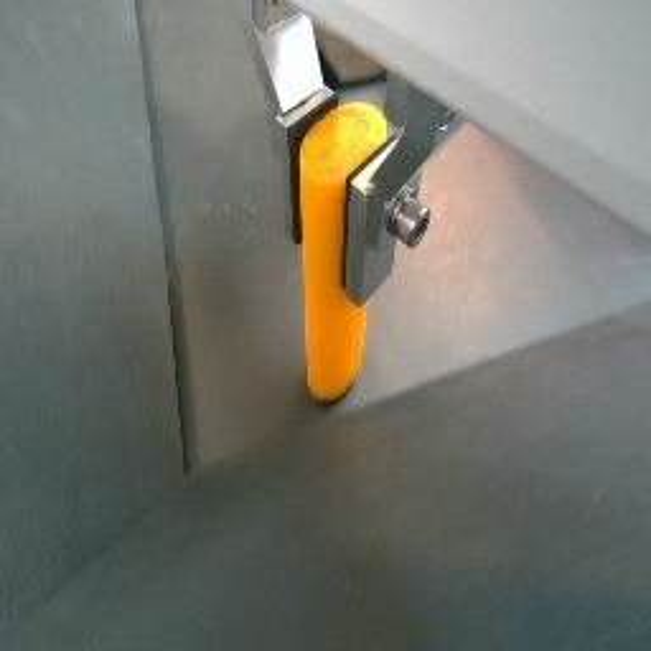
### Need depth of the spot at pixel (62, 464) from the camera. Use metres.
~0.141 m

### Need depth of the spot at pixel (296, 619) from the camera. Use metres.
~0.088 m

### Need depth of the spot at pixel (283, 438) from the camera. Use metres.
~0.192 m

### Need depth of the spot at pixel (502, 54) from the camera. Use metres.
~0.062 m

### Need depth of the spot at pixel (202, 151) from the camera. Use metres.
~0.285 m

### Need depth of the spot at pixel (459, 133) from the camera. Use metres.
~0.300 m

